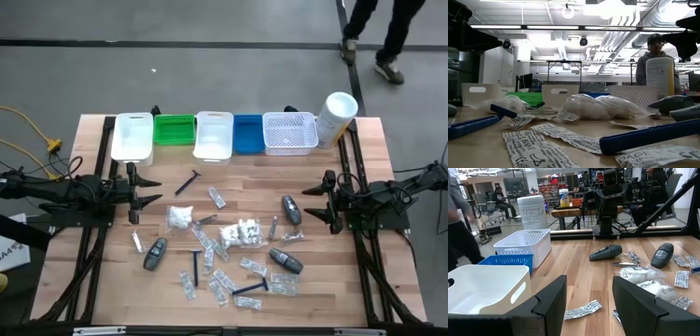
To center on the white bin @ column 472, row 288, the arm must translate left.
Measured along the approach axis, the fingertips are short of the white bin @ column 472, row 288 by 26.3 centimeters.
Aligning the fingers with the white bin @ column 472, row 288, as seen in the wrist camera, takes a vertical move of 16.1 centimeters down.
